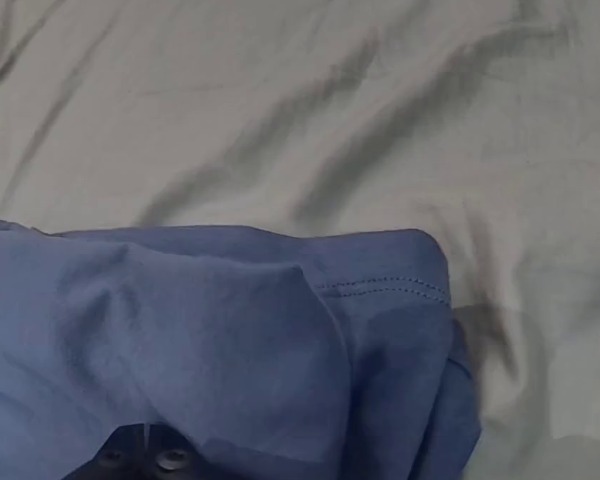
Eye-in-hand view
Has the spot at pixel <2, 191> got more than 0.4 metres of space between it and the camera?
No
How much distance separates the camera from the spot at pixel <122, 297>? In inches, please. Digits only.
4.2
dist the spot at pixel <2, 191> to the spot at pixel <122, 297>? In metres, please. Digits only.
0.173
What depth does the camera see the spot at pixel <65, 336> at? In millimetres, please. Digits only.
107
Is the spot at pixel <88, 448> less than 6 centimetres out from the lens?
No
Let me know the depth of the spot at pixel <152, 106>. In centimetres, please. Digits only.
19.6
